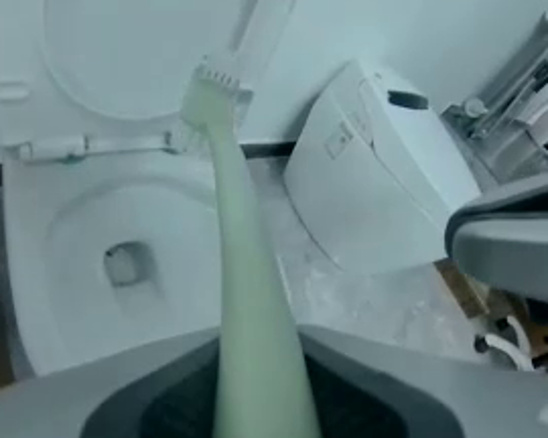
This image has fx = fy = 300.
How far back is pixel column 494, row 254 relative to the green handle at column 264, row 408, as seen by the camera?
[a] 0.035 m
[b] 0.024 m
[a] 0.035 m
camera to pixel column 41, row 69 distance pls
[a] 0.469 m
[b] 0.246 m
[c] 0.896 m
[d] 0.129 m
[b] 0.246 m
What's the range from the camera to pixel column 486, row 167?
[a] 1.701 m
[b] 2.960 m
[a] 1.701 m
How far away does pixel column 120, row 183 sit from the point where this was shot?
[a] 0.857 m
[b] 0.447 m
[b] 0.447 m
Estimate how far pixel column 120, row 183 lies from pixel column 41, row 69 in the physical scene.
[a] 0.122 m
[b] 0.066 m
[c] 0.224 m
[c] 0.224 m
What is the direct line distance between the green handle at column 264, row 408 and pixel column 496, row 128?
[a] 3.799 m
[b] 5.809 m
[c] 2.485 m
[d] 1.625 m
[c] 2.485 m
